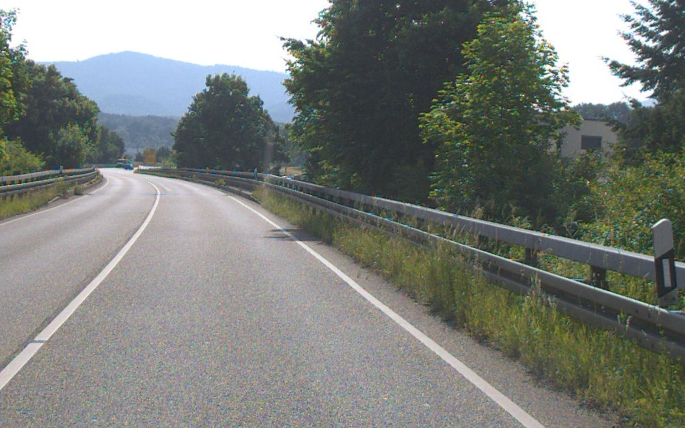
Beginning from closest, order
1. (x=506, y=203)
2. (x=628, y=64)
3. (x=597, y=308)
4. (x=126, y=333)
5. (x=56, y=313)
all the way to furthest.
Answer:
(x=597, y=308), (x=126, y=333), (x=56, y=313), (x=506, y=203), (x=628, y=64)

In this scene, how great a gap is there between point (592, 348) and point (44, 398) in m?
3.86

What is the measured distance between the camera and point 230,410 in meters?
6.91

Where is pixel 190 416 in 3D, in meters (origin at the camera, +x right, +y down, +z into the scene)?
(-0.96, 1.22, 6.82)

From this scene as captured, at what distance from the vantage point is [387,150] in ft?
92.3

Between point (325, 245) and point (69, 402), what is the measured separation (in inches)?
581

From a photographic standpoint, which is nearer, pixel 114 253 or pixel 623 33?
pixel 114 253

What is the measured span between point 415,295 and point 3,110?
80.8ft

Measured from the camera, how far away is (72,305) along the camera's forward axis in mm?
11599

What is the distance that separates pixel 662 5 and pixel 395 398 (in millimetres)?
37837

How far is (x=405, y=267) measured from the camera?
14.8m

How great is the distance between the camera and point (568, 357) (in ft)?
27.1

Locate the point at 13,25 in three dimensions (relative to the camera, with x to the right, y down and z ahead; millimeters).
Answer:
(-11497, -6273, 36800)

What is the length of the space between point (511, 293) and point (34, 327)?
15.4ft

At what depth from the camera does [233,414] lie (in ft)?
22.0

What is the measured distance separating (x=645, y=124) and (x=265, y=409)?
1499 inches

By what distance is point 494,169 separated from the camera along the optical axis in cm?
1845

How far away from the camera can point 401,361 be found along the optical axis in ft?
29.1

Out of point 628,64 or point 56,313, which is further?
point 628,64

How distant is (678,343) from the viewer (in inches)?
281

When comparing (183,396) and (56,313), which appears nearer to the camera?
(183,396)

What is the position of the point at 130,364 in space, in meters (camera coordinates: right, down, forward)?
(-1.65, 1.12, 8.36)

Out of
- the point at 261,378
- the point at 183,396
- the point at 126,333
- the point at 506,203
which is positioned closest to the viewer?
the point at 183,396
